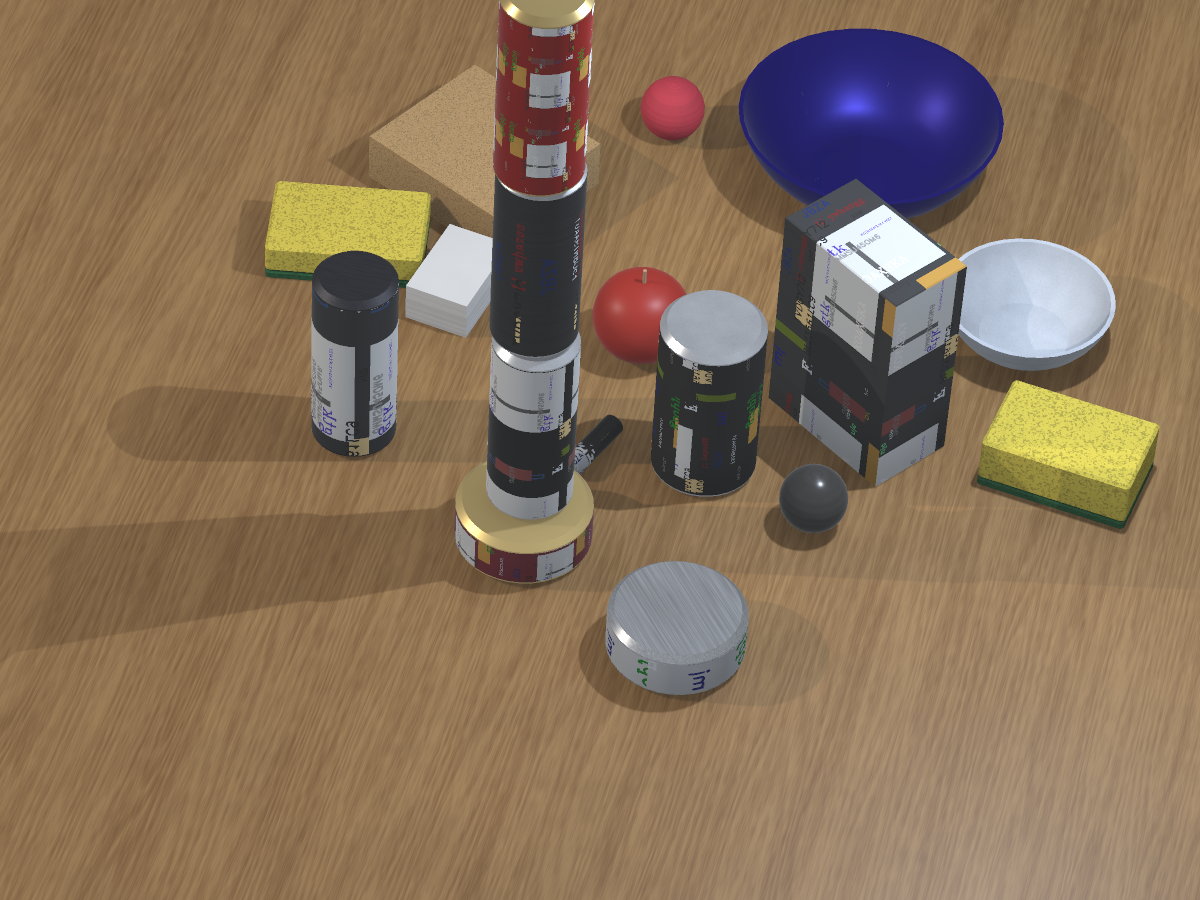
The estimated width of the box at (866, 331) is 0.4ft.
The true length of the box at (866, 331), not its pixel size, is 0.6ft.
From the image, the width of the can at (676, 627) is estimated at 0.3ft.
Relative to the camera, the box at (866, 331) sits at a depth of 10.1ft.
